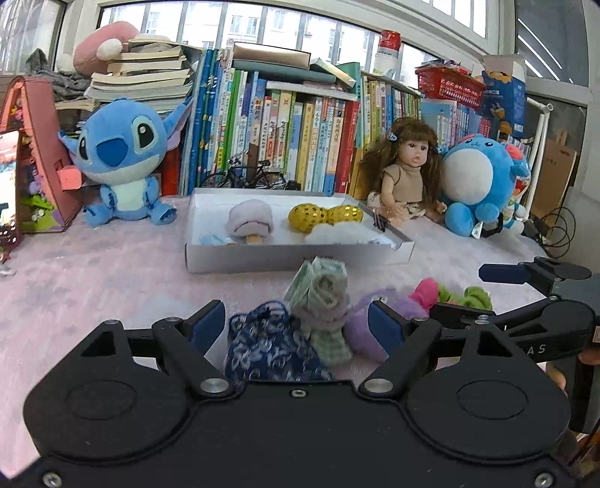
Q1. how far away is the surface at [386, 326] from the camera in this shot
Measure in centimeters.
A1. ~11.6 centimeters

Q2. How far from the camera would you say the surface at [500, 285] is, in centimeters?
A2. ~35.9 centimeters

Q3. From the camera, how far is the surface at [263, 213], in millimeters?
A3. ~370 millimeters

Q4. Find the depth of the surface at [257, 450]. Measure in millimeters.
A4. ~41 millimeters

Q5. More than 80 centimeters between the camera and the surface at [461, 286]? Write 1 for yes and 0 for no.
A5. 0

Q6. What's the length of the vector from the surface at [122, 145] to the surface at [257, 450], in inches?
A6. ~14.9 inches

